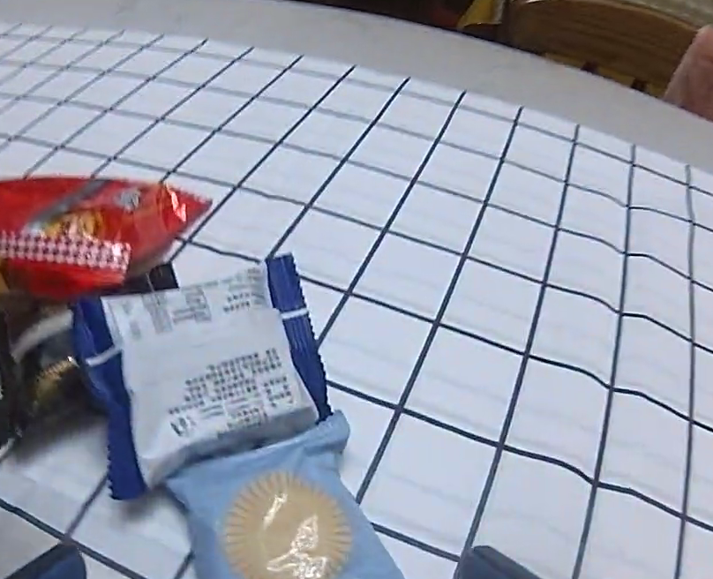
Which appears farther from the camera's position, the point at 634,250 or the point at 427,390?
the point at 634,250

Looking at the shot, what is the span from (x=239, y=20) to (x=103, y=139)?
202 mm

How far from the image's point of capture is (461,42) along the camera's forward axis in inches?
19.42

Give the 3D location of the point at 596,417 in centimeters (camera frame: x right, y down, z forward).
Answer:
(9.1, 4.5, 23.4)

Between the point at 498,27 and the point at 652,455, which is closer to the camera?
the point at 652,455

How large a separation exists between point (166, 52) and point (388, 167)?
0.207 meters

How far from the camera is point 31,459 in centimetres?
19.5

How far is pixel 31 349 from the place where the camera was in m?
0.195

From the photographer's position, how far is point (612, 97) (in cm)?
45.3

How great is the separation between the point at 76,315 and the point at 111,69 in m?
0.293

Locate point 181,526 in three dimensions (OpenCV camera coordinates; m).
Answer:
(-0.053, 0.071, 0.185)

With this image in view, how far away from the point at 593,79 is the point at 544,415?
13.41 inches

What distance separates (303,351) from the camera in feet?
0.700

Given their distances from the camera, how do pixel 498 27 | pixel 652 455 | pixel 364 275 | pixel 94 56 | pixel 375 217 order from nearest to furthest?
pixel 652 455
pixel 364 275
pixel 375 217
pixel 94 56
pixel 498 27

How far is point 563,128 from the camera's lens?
1.301 feet

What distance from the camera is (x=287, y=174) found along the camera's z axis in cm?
32.8

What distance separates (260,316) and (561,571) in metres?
0.127

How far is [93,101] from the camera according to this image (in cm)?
38.0

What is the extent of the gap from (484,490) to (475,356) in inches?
2.32

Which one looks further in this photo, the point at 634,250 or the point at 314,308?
the point at 634,250

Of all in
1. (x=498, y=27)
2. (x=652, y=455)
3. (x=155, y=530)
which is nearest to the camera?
(x=155, y=530)

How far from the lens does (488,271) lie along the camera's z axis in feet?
0.943

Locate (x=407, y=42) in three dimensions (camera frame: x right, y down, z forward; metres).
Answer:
(0.042, -0.189, 0.478)
